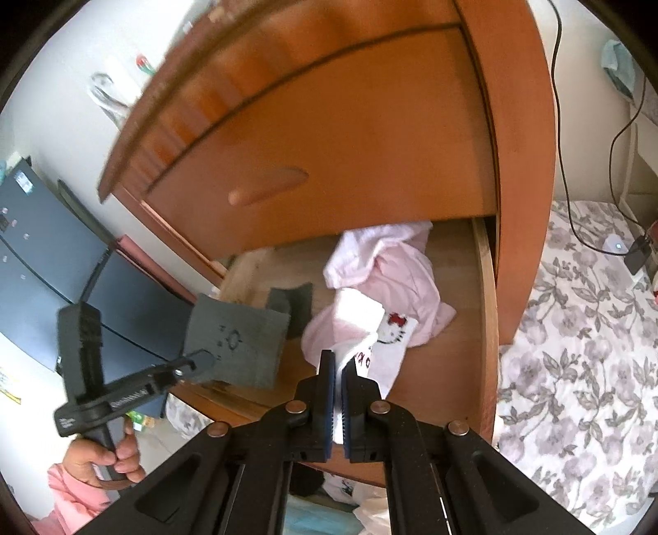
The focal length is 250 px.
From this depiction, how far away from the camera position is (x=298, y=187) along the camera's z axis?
0.669 ft

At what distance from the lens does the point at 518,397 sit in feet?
0.929

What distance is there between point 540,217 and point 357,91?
16.4 centimetres

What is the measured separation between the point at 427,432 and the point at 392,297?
216mm

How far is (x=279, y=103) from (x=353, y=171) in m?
0.077

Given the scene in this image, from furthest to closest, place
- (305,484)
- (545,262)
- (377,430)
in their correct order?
(545,262), (305,484), (377,430)

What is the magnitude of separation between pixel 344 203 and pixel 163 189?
8.57 inches

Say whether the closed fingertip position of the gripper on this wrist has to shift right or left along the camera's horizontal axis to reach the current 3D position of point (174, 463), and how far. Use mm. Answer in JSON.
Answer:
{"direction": "left", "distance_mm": 44}

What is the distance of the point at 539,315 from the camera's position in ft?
1.067

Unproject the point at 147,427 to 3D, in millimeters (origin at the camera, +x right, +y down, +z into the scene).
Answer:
(-1399, 1036, 1301)

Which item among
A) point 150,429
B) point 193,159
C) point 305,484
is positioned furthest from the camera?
point 150,429

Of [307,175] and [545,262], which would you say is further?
[545,262]

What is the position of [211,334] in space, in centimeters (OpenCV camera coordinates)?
(-12.4, 4.5, 23.3)

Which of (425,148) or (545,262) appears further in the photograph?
(545,262)

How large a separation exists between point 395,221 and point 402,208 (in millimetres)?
17

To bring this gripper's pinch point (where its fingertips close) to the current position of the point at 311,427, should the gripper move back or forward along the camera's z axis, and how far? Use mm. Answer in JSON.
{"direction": "back", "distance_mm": 56}

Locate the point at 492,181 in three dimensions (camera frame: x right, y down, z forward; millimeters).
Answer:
(116, -79, 145)

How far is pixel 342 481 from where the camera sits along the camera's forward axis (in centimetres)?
30.6

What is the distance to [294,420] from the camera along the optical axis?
7.3 cm

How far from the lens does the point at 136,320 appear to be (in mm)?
1198

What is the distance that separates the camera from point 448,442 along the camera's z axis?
0.059 meters

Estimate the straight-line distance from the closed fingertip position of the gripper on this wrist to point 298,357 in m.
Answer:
0.193

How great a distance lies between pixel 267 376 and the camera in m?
0.237

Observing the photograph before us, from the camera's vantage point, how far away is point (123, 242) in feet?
3.771

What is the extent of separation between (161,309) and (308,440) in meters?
1.725

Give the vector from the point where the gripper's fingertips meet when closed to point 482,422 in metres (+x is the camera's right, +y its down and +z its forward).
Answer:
(0.099, 0.053, 0.003)
